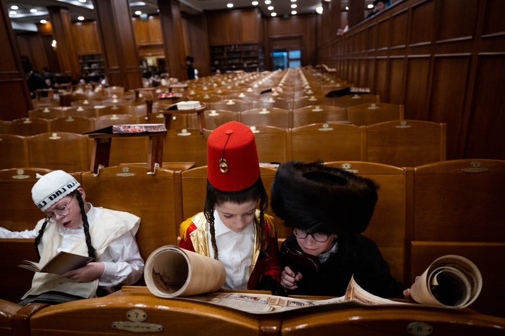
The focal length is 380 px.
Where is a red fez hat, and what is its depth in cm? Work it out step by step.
Pixel: (232, 158)
Edges: (231, 121), (232, 191)
Apparent size = √((232 - 231)² + (191 - 121)²) = 70 px
Actual size ≈ 20.0 cm
Depth = focal length · actual size / apparent size = 380 · 20.0 / 70 = 108.6 cm
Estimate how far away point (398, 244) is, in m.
1.668
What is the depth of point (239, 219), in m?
1.137
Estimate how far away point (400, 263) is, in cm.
168.7
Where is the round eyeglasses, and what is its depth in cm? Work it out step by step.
Pixel: (314, 235)
Edges: (293, 232), (329, 237)
Apparent size = √((329 - 293)² + (237 - 232)²) = 36 px
Actual size ≈ 11.1 cm
Depth = focal length · actual size / apparent size = 380 · 11.1 / 36 = 117.2 cm
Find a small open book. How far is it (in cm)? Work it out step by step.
Pixel: (59, 263)
Edges: (19, 266), (93, 259)
Apparent size = √((93 - 19)² + (266 - 259)²) = 74 px
Actual size ≈ 25.2 cm
Depth = focal length · actual size / apparent size = 380 · 25.2 / 74 = 129.4 cm
